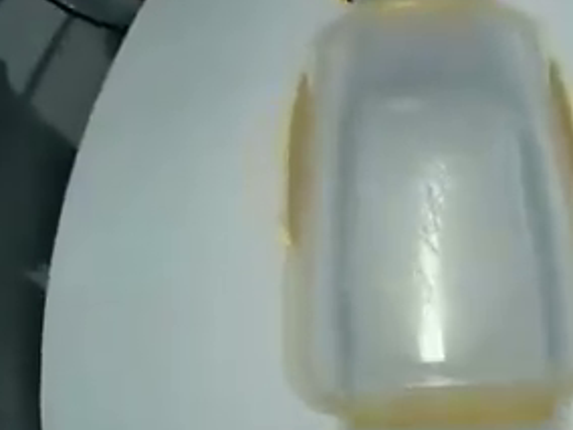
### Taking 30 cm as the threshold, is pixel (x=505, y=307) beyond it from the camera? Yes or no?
No

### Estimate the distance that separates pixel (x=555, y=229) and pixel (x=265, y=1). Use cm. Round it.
29 cm

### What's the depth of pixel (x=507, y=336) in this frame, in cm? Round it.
17 cm

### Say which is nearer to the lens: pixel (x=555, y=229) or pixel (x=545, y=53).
Pixel (x=555, y=229)

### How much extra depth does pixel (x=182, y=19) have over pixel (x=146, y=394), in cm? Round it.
13 cm

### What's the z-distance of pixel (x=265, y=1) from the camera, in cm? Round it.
33 cm

